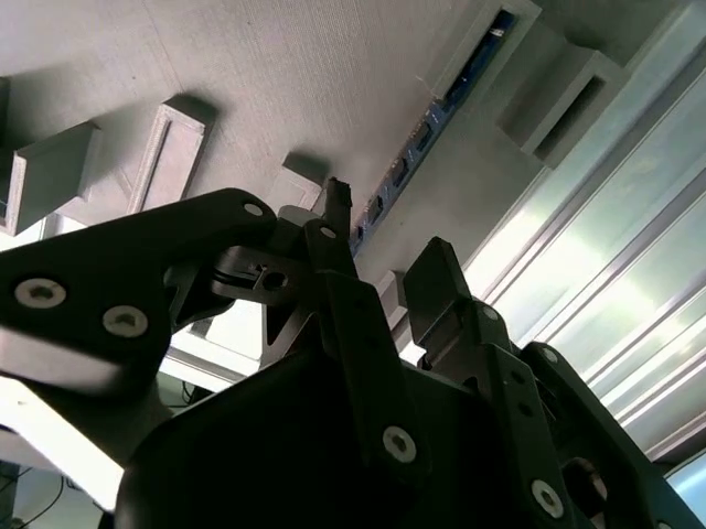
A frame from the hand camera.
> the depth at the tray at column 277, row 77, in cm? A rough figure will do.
Somewhere near 16 cm.
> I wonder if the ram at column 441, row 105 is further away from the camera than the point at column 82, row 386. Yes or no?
Yes
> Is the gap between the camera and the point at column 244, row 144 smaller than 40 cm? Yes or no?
Yes
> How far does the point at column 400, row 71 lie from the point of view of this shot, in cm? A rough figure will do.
I'd estimate 15 cm.
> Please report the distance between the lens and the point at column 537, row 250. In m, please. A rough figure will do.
Looks like 0.20 m.
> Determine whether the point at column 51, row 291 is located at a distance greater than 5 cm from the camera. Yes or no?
Yes
